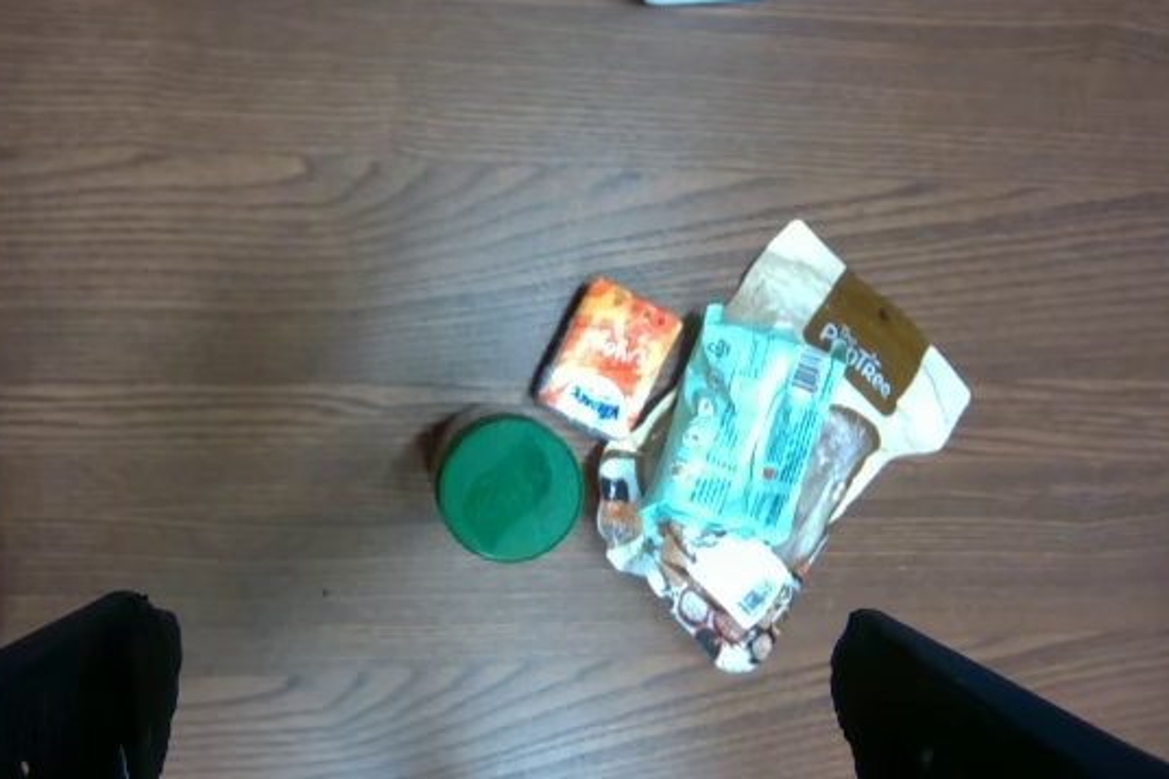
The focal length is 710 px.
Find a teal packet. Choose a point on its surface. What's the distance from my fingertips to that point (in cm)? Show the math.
Where the fingertips would meet: pixel (493, 639), depth ≈ 9.5 cm
Teal packet: pixel (762, 378), depth ≈ 37.2 cm
Ahead = object depth - fingertip depth = 37.2 - 9.5 = 27.7 cm
Right of the fingertips ≈ 13.9 cm
Down from the fingertips ≈ -3.9 cm
Straight-line distance = √(ahead² + right² + down²) = √(27.7² + 13.9² + (-3.9)²) = 31.2 cm
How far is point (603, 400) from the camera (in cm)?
37.7
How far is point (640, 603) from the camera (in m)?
0.417
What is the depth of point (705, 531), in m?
0.382
